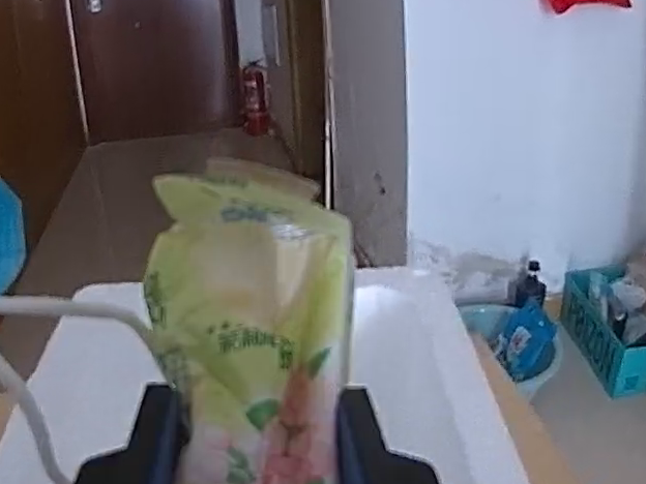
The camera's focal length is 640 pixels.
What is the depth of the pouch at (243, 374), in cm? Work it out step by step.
Actual size ~ 3.6 cm
Edges: (162, 371), (346, 379)
Size in the image = sqrt((346 - 162)**2 + (379 - 371)**2) = 184 px
Distance from the camera = focal length * actual size / size in the image = 640 * 3.6 / 184 = 12.5 cm
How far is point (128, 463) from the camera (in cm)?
10.0
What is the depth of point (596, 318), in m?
1.514
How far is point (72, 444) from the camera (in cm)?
21.9
